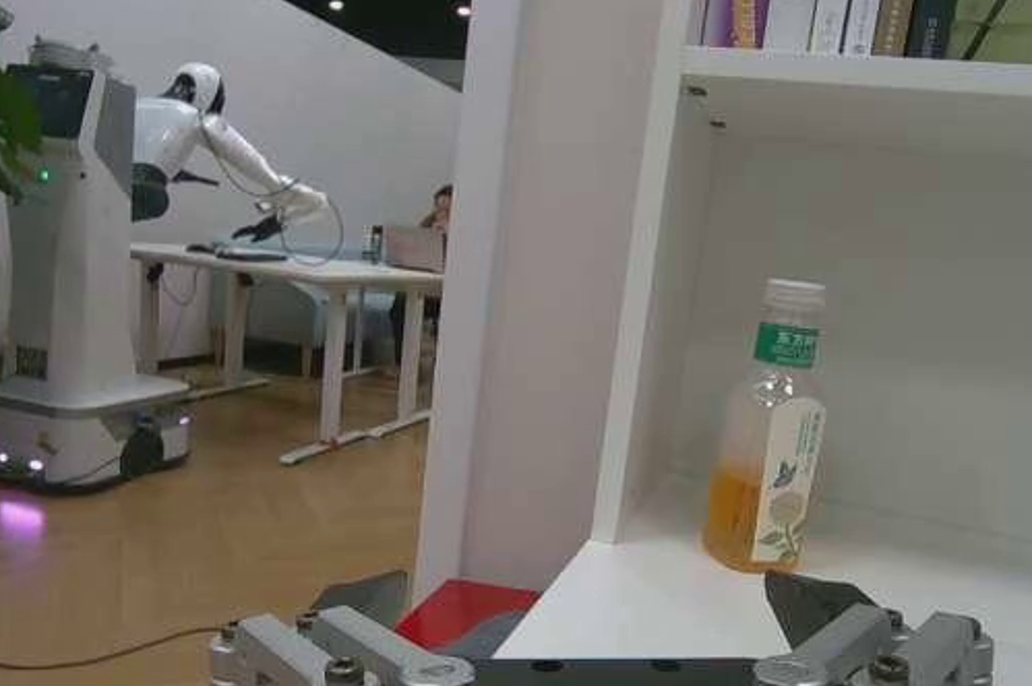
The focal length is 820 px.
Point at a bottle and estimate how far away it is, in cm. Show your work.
Pixel: (776, 412)
Endpoints: (745, 571), (803, 282)
Apparent size = √((803 − 745)² + (571 − 282)²) = 295 px
True size ≈ 20.3 cm
Distance = focal length × true size / apparent size = 820 × 20.3 / 295 = 56.4 cm
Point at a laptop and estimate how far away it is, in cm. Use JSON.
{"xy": [412, 246], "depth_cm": 442.1}
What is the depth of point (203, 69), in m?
2.93
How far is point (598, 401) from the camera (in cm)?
84.5
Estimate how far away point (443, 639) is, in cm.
77.9
